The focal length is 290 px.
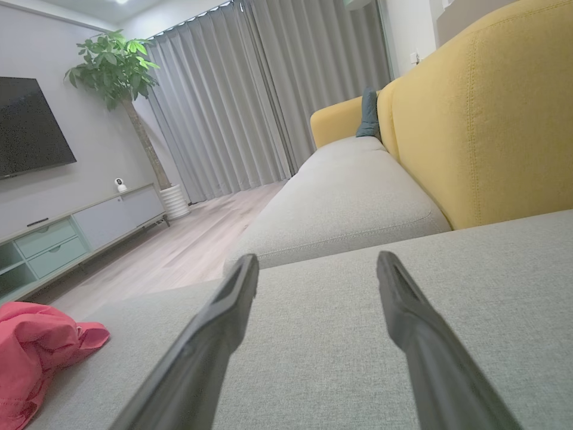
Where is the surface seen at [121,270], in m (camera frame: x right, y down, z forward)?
(-1.202, 0.412, 2.223)

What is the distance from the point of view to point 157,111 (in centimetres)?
411.1

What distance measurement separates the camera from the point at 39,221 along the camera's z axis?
7.989 feet

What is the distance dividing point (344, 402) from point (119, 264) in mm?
2651

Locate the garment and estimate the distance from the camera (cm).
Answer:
(14, 365), 32.4 cm

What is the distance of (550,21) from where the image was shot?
41.5cm

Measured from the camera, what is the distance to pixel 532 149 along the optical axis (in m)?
0.460

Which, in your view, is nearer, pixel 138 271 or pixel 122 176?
pixel 138 271

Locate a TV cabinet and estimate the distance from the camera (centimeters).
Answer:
(45, 245), 209.9 centimeters

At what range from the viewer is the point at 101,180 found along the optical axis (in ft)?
10.130

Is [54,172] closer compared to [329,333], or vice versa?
[329,333]

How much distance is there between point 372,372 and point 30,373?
0.378m

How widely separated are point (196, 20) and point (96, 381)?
422.2 centimetres

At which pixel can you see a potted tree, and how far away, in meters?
(110, 65), 3.108 meters

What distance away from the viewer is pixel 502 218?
1.680 ft

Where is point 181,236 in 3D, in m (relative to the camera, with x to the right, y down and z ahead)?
(-0.919, 0.192, 2.680)

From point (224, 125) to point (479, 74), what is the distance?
3796 mm

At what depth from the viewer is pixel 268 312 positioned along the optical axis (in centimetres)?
36.0

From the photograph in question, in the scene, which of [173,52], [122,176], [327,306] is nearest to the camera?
[327,306]

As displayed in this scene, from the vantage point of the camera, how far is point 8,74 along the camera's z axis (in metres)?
2.485
